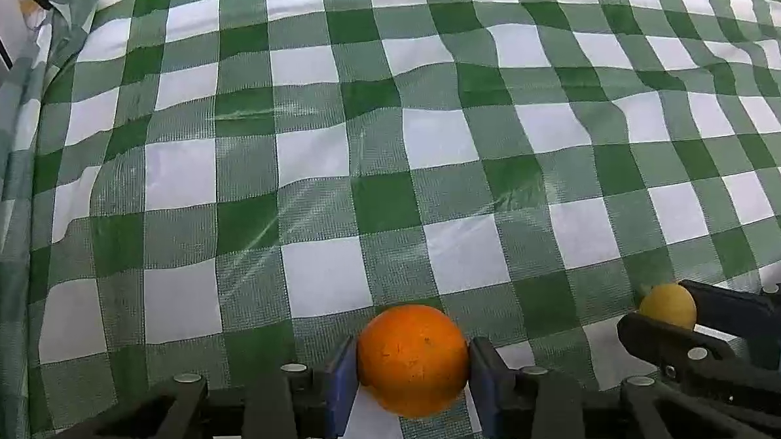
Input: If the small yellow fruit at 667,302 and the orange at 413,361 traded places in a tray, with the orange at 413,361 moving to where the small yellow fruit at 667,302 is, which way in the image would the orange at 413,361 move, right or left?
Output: right
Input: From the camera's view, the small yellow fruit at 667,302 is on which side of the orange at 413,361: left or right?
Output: right
